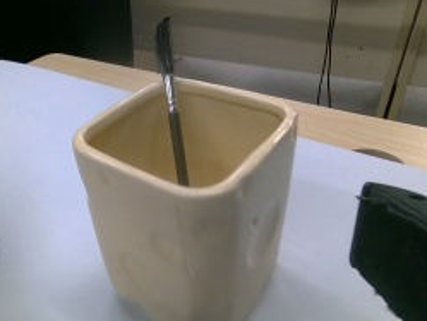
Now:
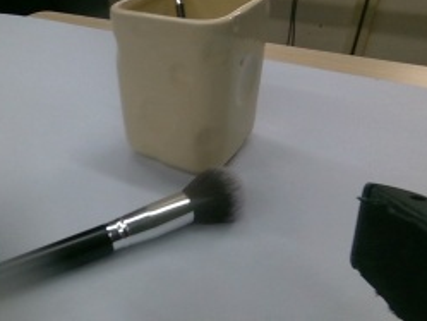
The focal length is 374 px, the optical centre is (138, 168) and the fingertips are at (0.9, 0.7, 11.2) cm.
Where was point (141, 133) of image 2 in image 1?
[124, 282]
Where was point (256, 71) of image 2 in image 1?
[278, 217]
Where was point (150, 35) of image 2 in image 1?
[121, 190]
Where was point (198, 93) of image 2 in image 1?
[190, 270]
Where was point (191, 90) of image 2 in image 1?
[180, 266]
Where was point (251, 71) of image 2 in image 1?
[270, 221]
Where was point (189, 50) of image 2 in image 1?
[174, 222]
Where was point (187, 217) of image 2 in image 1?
out of view
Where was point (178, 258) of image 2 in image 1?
out of view
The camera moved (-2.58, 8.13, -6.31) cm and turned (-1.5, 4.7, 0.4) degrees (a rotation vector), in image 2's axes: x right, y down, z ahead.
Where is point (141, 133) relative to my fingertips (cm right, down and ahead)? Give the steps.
Same point in image 1: (124, 282)
Lens distortion: small
With the camera's turn undone = (124, 282) rotated by (1.5, -4.7, -0.4) degrees = (94, 272)
Shift in y = 272 - 133 = 139 px
Pixels from centre = 272 - 168 = 104 px
Depth = (focal length * move down - pixels from centre * move ahead) / shift = (374 * 8.13 - 104 * (-6.31)) / 139 = (3040.62 - (-656.24)) / 139 = 3696.86 / 139 = 26.6 cm
Right of the camera = (x - centre x) * depth / focal length = (141 - 138) * 26.6 / 374 = 0.2 cm
Down from the camera = (y - centre y) * depth / focal length = (133 - 168) * 26.6 / 374 = -2.5 cm
From the fingertips = (right, down, depth) - fingertips = (0.2, -2.5, 26.6) - (0.9, 0.7, 11.2) = (-0.7, -3.2, 15.4) cm
Between the fingers? no
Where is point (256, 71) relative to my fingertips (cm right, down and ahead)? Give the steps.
Same point in image 1: (278, 217)
Lens distortion: small
With the camera's turn undone = (278, 217) rotated by (1.5, -4.7, -0.4) degrees = (244, 205)
Shift in y = 205 - 71 = 134 px
Pixels from centre = 205 - 168 = 37 px
Depth = (focal length * move down - pixels from centre * move ahead) / shift = (374 * 8.13 - 37 * (-6.31)) / 134 = (3040.62 - (-233.47)) / 134 = 3274.09 / 134 = 24.4 cm
Right of the camera = (x - centre x) * depth / focal length = (256 - 138) * 24.4 / 374 = 7.7 cm
Down from the camera = (y - centre y) * depth / focal length = (71 - 168) * 24.4 / 374 = -6.3 cm
From the fingertips = (right, down, depth) - fingertips = (7.7, -6.3, 24.4) - (0.9, 0.7, 11.2) = (6.8, -7.0, 13.2) cm
Between the fingers? no
